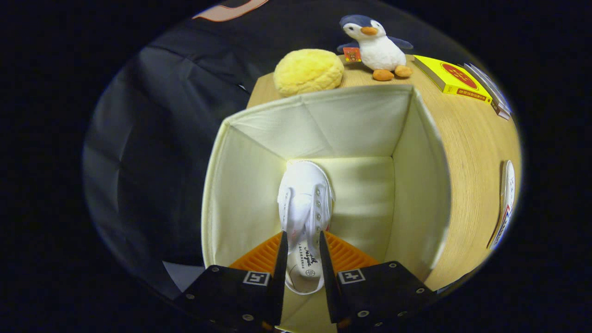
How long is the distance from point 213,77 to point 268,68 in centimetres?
28.1

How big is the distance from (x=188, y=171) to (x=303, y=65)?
694 millimetres

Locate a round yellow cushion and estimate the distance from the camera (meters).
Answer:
[308, 72], 0.223 meters

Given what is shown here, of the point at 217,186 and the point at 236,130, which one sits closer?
the point at 217,186

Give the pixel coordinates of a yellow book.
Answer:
(450,80)

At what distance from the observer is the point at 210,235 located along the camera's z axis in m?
0.12

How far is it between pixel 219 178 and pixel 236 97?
730 millimetres

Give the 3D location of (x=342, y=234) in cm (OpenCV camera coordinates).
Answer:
(6.7, 11.4, 22.0)

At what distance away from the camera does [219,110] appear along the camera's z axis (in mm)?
621

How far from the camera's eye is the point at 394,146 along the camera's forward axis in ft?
0.58

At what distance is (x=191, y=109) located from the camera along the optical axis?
0.52m

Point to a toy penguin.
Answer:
[377,46]

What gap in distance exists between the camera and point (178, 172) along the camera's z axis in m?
0.54

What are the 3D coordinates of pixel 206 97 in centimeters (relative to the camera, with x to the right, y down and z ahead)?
(-44.9, -41.3, 53.7)

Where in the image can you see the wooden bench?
(467, 152)

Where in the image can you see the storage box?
[259,185]

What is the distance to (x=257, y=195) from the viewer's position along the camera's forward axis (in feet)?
0.62

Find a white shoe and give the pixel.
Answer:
[305, 203]

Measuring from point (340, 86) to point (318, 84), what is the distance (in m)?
0.08

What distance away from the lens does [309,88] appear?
0.830 feet

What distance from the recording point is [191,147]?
0.59 meters

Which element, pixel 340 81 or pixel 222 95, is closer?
pixel 340 81

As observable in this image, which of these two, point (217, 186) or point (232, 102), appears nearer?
point (217, 186)
